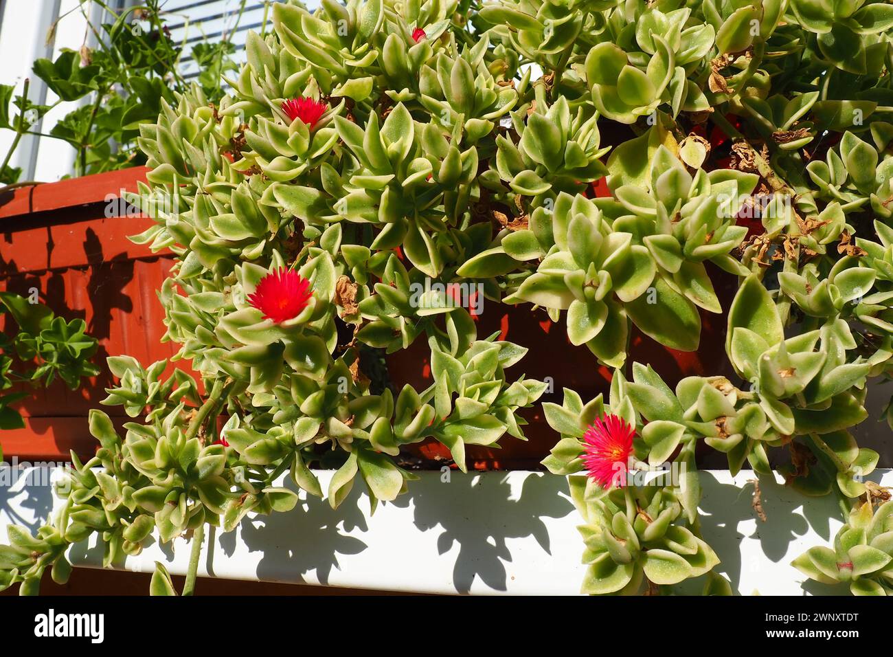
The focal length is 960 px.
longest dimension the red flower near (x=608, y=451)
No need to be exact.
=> My estimate is 26 mm.
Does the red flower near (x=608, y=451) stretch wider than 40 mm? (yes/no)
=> No.
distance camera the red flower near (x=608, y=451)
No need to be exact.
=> Maybe 343 mm.
